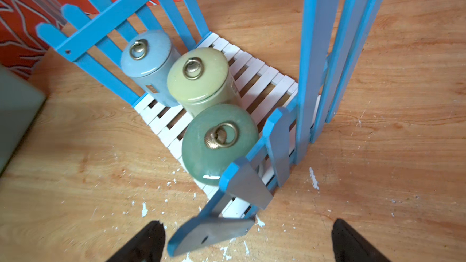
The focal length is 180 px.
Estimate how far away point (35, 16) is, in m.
0.545
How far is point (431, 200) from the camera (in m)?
0.209
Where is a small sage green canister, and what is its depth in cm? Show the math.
Pixel: (201, 79)
Opposite edges: (171, 93), (229, 72)
Apparent size = √((229 − 171)² + (93 − 72)²) = 62 px
Actual size ≈ 7.3 cm
Distance from the camera = focal length × actual size ÷ apparent size = 180 × 7.3 ÷ 62 = 21.2 cm
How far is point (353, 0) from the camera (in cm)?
10.1
